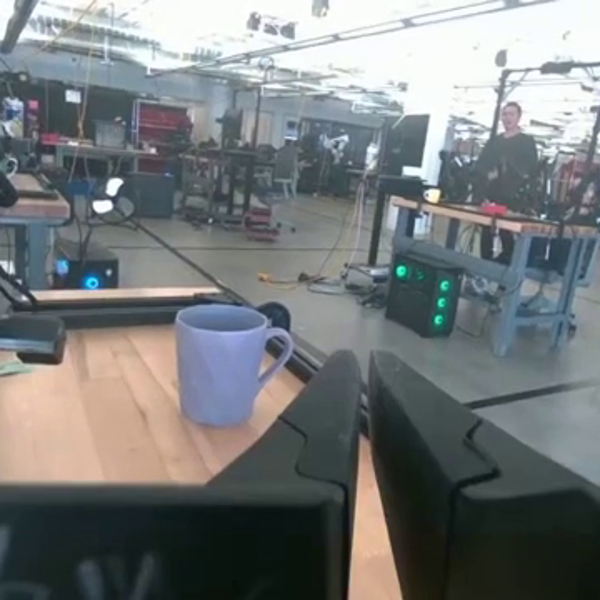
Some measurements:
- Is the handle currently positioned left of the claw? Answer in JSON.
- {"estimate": true}
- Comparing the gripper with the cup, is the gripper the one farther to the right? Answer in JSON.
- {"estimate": true}
